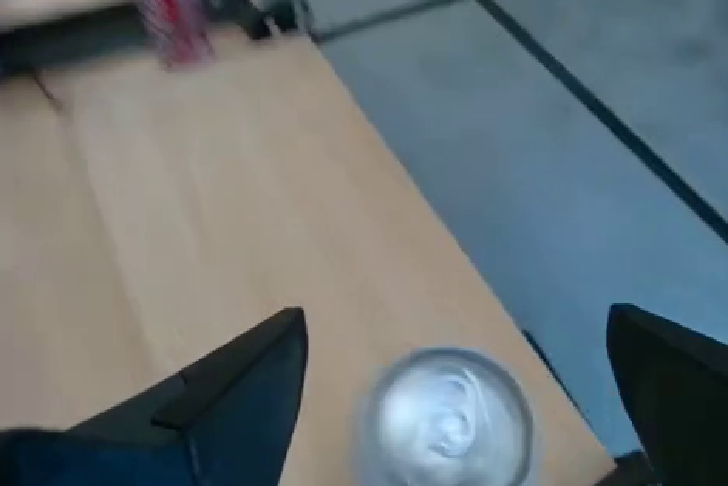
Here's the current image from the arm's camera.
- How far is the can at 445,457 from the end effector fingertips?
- 2.3 inches
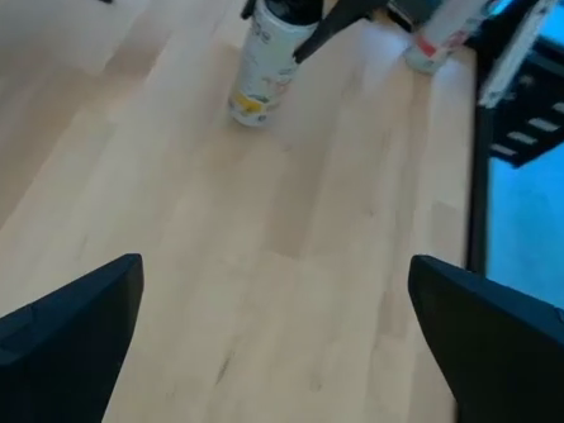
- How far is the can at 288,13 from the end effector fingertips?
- 11.2 inches
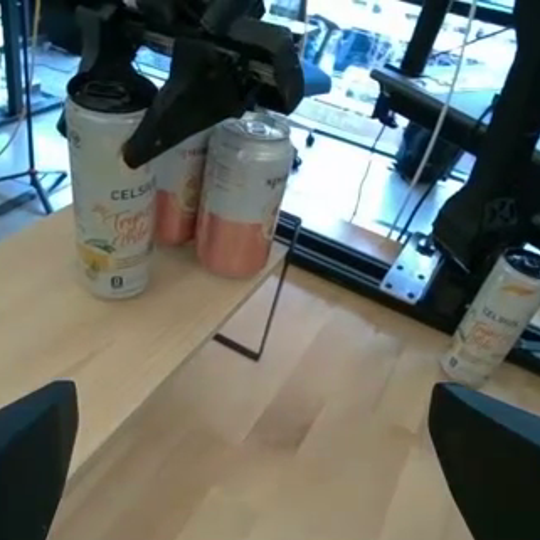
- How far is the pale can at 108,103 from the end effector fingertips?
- 10.6 inches
